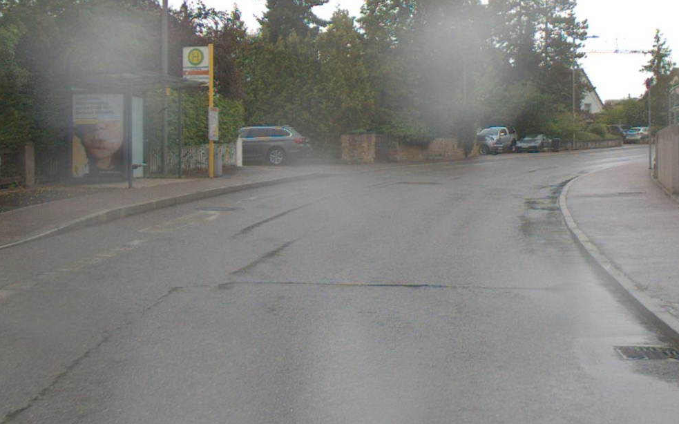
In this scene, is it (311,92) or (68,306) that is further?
(311,92)

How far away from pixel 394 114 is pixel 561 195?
84.9 ft

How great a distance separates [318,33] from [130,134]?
104 ft

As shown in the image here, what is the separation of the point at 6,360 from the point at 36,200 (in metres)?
12.1

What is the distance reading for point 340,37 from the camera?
47.5 meters

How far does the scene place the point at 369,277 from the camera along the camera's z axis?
11934mm

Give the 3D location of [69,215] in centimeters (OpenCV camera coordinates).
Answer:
(-409, 5, 1705)

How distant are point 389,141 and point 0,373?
4431cm

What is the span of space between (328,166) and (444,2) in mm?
17169

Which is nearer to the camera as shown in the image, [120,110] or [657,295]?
[657,295]

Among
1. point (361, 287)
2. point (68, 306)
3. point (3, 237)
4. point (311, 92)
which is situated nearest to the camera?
point (68, 306)

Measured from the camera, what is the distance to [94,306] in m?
9.89

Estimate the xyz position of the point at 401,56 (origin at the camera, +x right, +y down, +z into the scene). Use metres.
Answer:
(3.00, -7.13, 53.29)

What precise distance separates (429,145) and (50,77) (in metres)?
33.0

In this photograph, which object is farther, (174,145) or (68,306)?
(174,145)

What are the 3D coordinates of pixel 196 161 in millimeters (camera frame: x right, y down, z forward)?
(-4161, -1419, 32609)

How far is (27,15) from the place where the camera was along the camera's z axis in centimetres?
2118

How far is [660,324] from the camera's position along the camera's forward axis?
9145mm

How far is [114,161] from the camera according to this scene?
24011 millimetres

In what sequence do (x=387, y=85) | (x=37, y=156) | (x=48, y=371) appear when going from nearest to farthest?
1. (x=48, y=371)
2. (x=37, y=156)
3. (x=387, y=85)

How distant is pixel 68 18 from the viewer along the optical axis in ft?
73.8

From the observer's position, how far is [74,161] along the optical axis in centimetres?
2426

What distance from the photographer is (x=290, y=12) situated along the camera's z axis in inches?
2075
